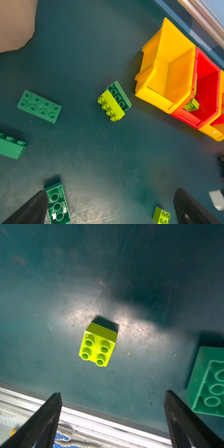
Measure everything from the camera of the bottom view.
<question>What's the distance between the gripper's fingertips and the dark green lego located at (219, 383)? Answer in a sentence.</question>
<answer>The distance separating the dark green lego located at (219, 383) from the fingertips is 10 centimetres.</answer>
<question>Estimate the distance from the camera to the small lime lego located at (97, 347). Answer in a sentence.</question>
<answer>The estimated depth of the small lime lego located at (97, 347) from the camera is 12 centimetres.</answer>
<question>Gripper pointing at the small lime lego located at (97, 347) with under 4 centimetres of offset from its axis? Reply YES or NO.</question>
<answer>YES</answer>
